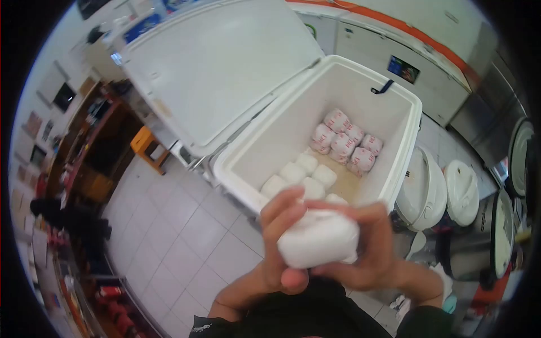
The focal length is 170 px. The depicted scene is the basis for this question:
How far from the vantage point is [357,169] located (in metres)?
0.542

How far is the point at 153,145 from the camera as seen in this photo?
5.500 ft

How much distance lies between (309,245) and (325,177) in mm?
442

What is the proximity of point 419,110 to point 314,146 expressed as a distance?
0.388m

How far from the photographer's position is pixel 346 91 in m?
0.476

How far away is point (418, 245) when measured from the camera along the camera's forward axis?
470 mm

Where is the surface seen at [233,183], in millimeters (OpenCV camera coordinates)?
(-68, 10, 289)

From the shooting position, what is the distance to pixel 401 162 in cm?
27.1

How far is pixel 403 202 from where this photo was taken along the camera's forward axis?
1.195ft

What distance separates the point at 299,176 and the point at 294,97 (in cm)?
23.6

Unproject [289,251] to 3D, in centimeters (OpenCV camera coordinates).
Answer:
(1.3, 6.0, 13.2)

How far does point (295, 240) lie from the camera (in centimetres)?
13.1

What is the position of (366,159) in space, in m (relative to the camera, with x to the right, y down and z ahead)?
(0.302, -0.062, 0.506)

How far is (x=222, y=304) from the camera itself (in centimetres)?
27.2

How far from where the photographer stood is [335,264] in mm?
139
